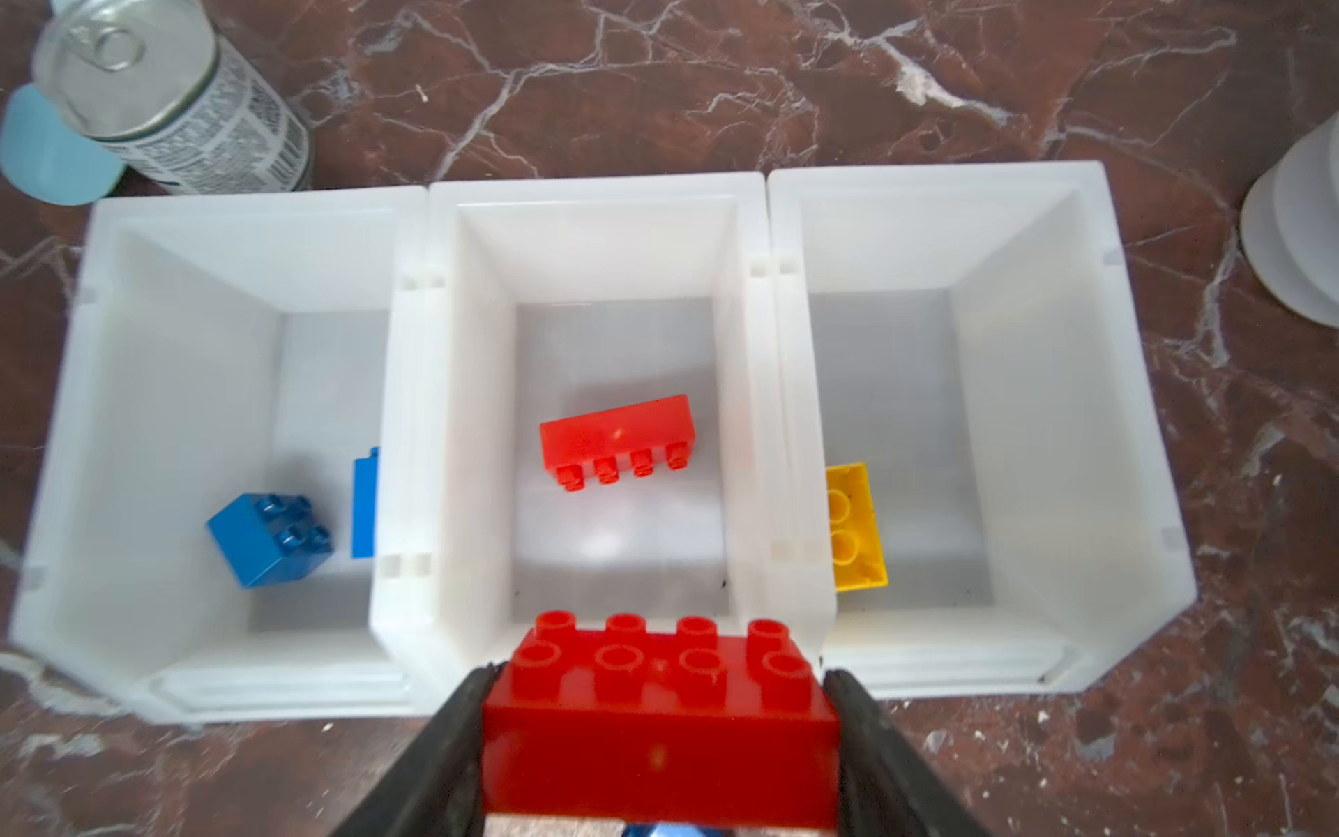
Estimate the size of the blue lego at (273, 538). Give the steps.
True size: about 4.0 cm
Edge pixels: (247, 493), (297, 579)
Size in pixels = sqrt((297 - 247)^2 + (579 - 493)^2) = 99 px
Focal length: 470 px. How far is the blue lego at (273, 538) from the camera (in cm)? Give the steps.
Depth = focal length * true size / size in pixels = 470 * 4.0 / 99 = 19.0 cm
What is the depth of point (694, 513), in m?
0.221
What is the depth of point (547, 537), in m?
0.219
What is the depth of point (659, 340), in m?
0.236
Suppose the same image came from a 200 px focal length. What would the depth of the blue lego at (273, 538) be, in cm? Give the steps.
Depth = focal length * true size / size in pixels = 200 * 4.0 / 99 = 8.1 cm
